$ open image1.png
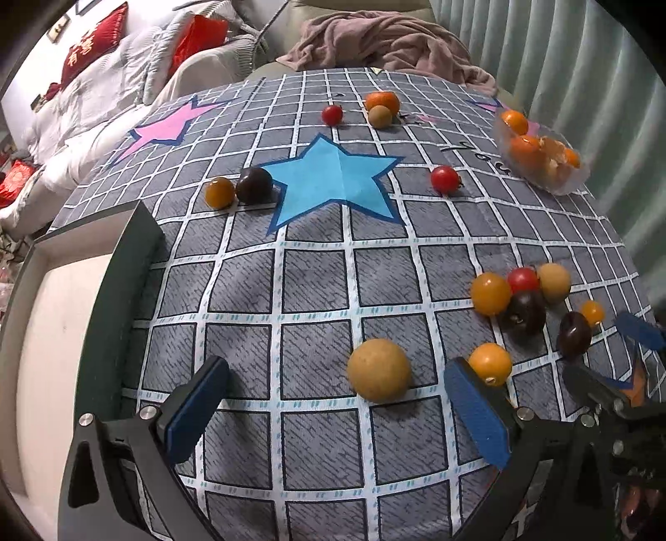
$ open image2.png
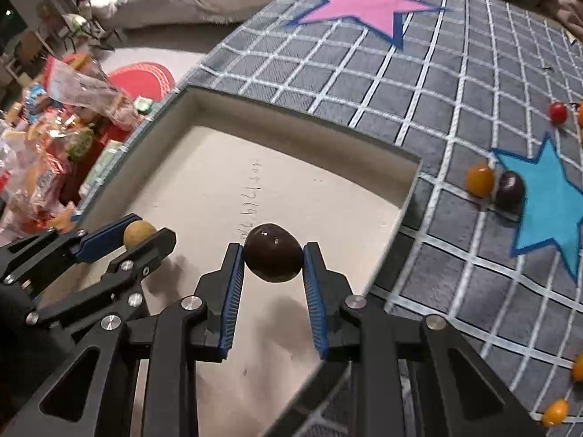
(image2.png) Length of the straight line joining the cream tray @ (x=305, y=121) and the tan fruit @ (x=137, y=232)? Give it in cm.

13.5

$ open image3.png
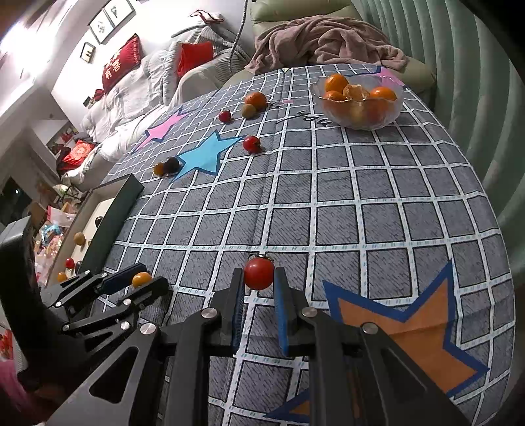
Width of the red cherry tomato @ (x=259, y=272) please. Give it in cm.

1.7

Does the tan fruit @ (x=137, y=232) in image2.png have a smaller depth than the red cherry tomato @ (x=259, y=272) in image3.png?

nope

